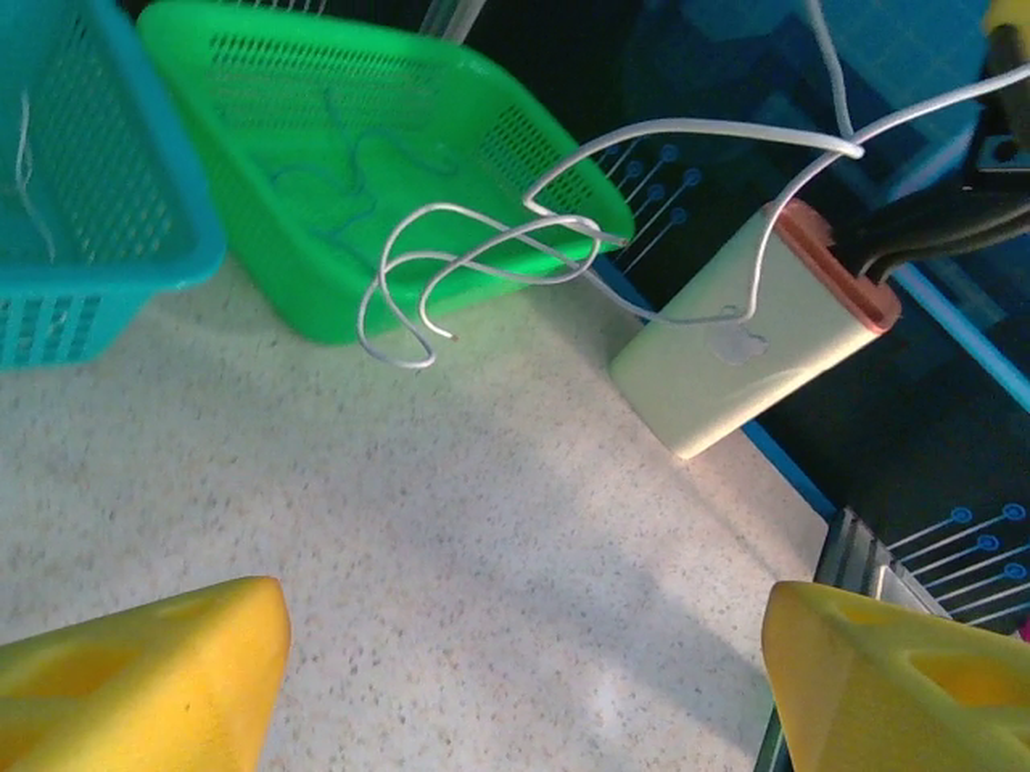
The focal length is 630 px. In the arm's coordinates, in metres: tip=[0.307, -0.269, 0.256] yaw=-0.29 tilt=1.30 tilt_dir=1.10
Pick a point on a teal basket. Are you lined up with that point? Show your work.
Teal basket: pixel (116, 188)
Going straight down, the gripper lands: below the picture
Offset right in the picture ≈ -0.144 m
Offset up in the picture ≈ 0.260 m
Picture right, in the arm's axes = (cos(yaw), sin(yaw)) = (cos(-0.29), sin(-0.29)) = (0.958, -0.286)
Picture up, in the arm's axes = (-sin(yaw), cos(yaw)) = (0.286, 0.958)
Move = offset right * picture right + offset up * picture up = -0.144 * (0.958, -0.286) + 0.260 * (0.286, 0.958) = (-0.064, 0.290) m
Target = tip + move = (0.307, -0.269) + (-0.064, 0.290) = (0.243, 0.021) m
Length of the move = sqrt((-0.064)^2 + 0.290^2) = 0.297 m
Lined up (within 0.02 m)? 0.297 >= 0.02, so no
